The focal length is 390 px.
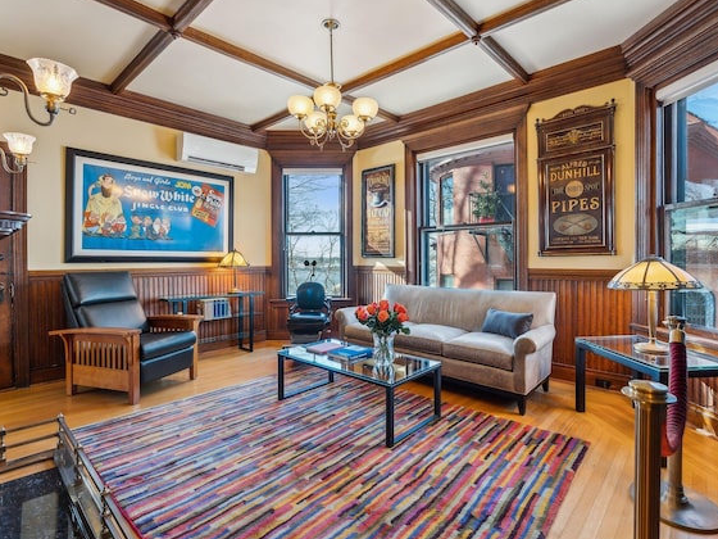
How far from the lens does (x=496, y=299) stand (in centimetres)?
376

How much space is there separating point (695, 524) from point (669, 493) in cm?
16

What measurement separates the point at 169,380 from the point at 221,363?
2.08ft

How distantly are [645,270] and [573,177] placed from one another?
57.0 inches

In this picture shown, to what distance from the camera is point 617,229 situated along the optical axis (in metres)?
3.34

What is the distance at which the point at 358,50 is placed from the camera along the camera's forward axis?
10.8 ft

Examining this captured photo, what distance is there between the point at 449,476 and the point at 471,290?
2244 mm

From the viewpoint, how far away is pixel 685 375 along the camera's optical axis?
5.74 ft

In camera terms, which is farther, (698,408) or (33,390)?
(33,390)

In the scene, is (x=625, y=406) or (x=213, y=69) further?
(x=213, y=69)

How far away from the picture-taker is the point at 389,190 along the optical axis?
17.0 ft

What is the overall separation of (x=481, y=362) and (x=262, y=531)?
2.00 m

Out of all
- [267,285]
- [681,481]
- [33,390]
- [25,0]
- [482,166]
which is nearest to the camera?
[681,481]

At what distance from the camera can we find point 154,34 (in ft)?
10.1

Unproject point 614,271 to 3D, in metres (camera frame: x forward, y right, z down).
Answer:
(3.38, 2.27, 0.02)

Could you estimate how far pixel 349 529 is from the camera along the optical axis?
171 centimetres

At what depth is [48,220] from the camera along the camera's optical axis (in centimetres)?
384

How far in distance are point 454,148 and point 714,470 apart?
363 centimetres

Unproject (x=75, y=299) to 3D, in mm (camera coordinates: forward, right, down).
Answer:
(3596, -2582, 273)

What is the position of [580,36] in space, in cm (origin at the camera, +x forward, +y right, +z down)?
(303, 176, -185)

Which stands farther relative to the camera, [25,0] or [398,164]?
[398,164]

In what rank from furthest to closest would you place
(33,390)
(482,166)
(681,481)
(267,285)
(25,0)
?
(267,285) > (482,166) > (33,390) > (25,0) > (681,481)

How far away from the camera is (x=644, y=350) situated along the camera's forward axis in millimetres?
2464
